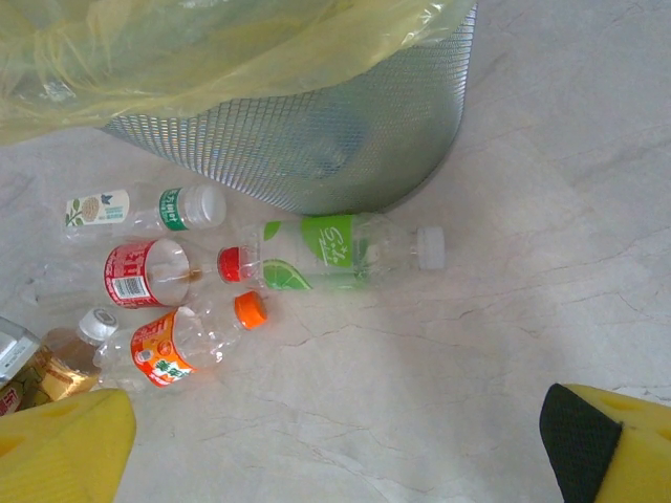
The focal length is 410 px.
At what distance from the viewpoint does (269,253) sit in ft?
1.060

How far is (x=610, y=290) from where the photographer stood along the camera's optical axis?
11.79 inches

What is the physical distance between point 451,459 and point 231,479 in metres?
0.193

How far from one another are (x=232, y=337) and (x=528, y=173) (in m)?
0.295

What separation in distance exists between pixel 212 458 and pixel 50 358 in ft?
0.561

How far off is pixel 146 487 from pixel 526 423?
346mm

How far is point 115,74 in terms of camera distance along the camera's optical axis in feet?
0.319

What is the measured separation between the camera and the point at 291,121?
0.547ft

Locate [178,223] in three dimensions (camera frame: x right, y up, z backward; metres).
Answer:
(-0.139, 0.027, -0.377)

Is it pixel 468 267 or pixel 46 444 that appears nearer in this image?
pixel 46 444

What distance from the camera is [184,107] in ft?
0.365

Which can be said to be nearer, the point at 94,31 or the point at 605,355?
the point at 94,31

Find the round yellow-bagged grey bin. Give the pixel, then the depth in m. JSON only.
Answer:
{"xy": [316, 148], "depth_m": 0.198}

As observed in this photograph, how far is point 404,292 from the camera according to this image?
34.4cm

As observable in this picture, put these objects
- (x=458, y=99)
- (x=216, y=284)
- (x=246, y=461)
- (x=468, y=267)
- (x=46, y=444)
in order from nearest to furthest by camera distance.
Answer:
(x=46, y=444)
(x=458, y=99)
(x=468, y=267)
(x=246, y=461)
(x=216, y=284)

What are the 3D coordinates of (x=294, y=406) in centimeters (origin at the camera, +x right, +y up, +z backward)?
(-3.2, -13.3, -35.7)

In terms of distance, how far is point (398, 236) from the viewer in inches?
12.27

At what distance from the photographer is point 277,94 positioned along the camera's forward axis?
12.2cm
